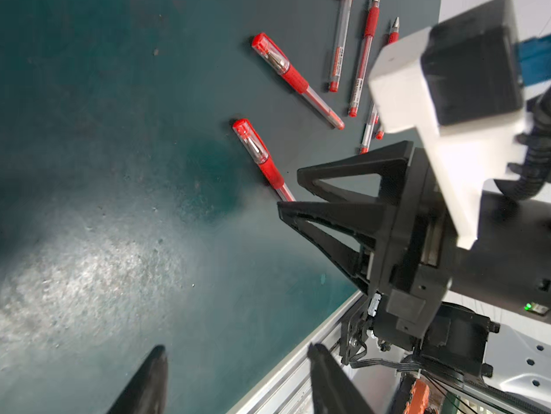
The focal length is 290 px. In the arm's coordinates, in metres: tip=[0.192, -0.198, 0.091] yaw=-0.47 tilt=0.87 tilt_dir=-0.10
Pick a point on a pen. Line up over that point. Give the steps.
Pen: at (264, 45)
Where the gripper would land: (118, 282)
Offset right in the image ≈ 0.105 m
Offset up in the image ≈ 0.124 m
Image right, in the arm's axes = (cos(yaw), sin(yaw)) = (cos(-0.47), sin(-0.47)) = (0.892, -0.453)
Image up, in the arm's axes = (-sin(yaw), cos(yaw)) = (0.453, 0.892)
Move = offset right × image right + offset up × image up = 0.105 × (0.892, -0.453) + 0.124 × (0.453, 0.892) = (0.150, 0.063) m
Target = tip + move = (0.192, -0.198) + (0.150, 0.063) = (0.342, -0.135) m
Length of the move = √(0.150² + 0.063²) = 0.163 m
Lined up already (within 0.02 m)? 0.163 ≥ 0.02, so no
